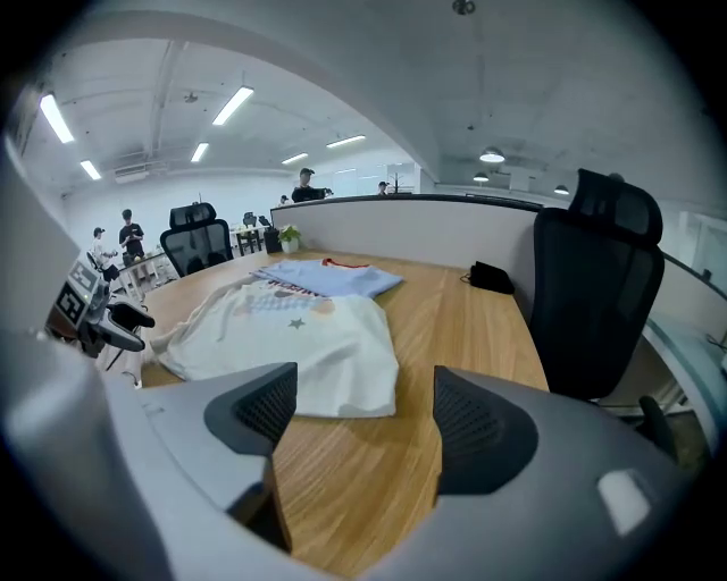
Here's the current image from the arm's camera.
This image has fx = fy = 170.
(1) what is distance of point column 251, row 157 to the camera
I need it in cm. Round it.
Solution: Depth: 441 cm.
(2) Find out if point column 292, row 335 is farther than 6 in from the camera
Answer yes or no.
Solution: yes
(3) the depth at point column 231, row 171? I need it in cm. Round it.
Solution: 414 cm.
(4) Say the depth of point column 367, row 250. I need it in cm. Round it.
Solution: Approximately 76 cm.
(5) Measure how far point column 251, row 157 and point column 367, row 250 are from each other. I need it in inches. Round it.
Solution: I get 264 in.
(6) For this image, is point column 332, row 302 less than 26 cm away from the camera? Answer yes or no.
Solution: no
